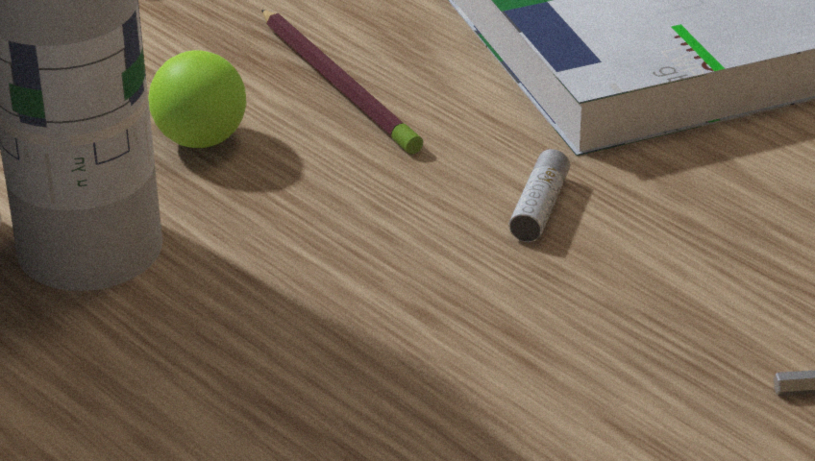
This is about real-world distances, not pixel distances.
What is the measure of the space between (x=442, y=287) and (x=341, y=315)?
4.4cm

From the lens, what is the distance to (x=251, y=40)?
97.4 centimetres

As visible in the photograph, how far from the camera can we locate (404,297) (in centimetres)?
81.3

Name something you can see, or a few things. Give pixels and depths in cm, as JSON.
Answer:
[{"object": "pencil", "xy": [345, 84], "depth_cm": 92.7}, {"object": "ball", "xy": [197, 99], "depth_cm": 87.1}]

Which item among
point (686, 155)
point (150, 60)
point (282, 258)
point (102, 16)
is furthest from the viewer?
point (150, 60)

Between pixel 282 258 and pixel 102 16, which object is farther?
pixel 282 258

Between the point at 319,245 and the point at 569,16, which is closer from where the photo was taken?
the point at 319,245

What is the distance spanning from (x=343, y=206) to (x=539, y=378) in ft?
0.451

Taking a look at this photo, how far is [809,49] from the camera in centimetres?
90.8

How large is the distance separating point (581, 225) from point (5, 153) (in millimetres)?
239

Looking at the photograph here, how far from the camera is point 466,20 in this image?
985mm

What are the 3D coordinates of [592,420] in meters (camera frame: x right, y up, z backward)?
(0.069, -0.070, -0.752)

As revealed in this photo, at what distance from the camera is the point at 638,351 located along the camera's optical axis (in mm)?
784

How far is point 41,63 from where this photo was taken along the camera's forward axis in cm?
75.5

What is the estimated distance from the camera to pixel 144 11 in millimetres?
998

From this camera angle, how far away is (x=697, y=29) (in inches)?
36.35

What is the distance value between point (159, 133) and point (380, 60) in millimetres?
116

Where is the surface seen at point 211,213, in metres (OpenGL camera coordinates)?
(-0.083, 0.007, -0.860)
